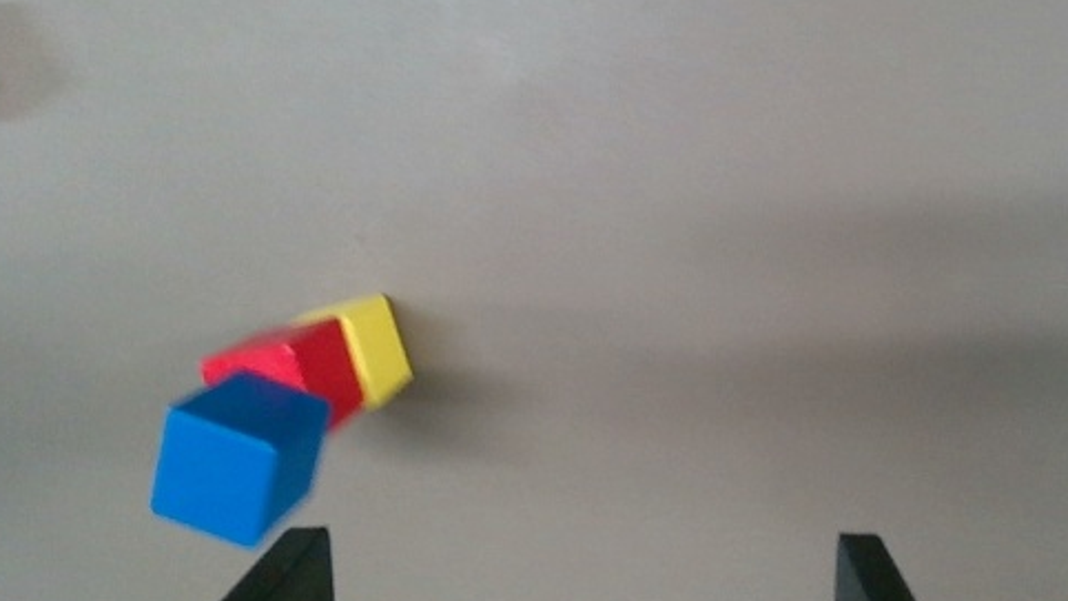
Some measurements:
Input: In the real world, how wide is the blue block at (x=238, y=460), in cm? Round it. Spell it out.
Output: six centimetres
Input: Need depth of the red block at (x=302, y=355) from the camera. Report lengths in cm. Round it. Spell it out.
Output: thirty-nine centimetres
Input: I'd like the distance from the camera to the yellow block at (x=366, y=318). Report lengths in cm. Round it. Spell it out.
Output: forty-five centimetres
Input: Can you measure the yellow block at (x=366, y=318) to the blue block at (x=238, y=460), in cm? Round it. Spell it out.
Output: twelve centimetres
